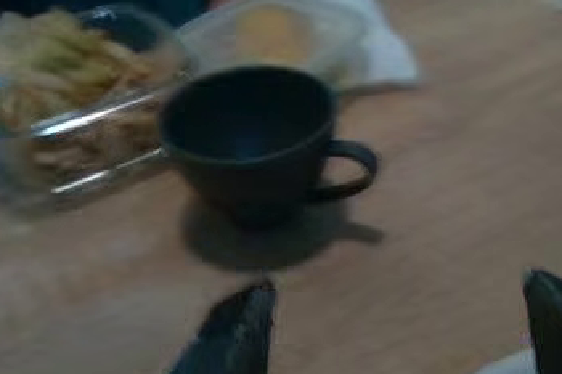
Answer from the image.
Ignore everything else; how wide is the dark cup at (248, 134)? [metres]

0.092 m

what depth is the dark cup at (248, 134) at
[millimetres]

396 mm

